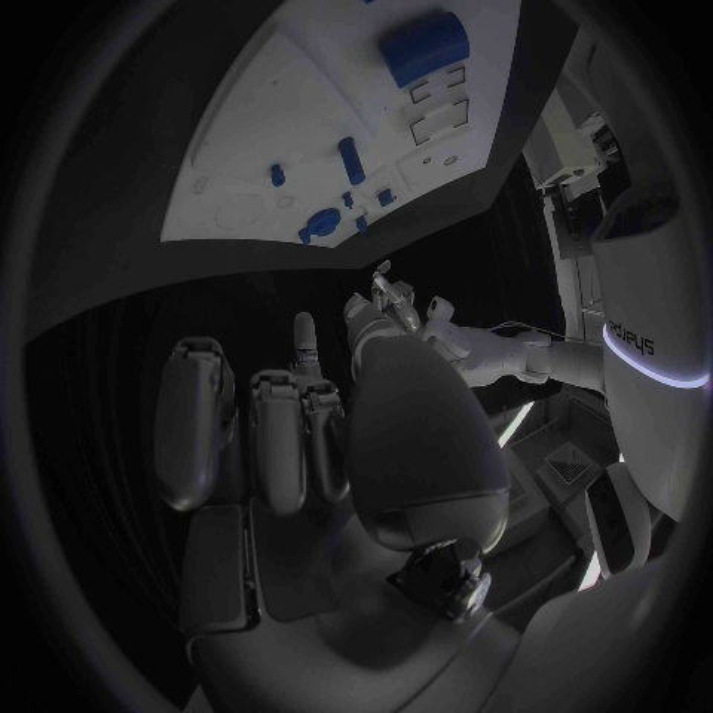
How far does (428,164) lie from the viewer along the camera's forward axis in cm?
24.2

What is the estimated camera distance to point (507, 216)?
0.968m

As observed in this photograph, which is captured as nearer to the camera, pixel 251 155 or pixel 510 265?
pixel 251 155

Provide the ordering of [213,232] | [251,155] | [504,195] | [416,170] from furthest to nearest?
[504,195]
[416,170]
[213,232]
[251,155]

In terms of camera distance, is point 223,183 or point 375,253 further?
point 375,253

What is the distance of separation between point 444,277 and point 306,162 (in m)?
1.184

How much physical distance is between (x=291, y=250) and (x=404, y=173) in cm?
26.5

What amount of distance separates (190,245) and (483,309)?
56.19 inches

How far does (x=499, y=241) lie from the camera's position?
1.023 m

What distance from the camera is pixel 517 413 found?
1.637 m

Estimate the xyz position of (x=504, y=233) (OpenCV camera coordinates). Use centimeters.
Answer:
(101.2, -64.7, 100.1)

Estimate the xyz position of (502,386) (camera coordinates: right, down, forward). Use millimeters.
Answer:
(1084, 181, 1186)

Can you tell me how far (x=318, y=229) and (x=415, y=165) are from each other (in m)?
0.183

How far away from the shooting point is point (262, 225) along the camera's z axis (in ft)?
0.853

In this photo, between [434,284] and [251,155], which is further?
[434,284]

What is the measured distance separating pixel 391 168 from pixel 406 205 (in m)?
0.172

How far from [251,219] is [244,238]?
1.89 inches

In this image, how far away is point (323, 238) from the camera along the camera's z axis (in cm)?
40.8

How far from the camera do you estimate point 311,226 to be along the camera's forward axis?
31.2cm

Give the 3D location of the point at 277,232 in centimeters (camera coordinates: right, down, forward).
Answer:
(-12.7, -16.8, 30.0)

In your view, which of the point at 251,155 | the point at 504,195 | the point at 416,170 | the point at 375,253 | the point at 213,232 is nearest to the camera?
the point at 251,155

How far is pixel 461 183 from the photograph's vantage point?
339 millimetres

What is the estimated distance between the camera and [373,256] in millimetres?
761
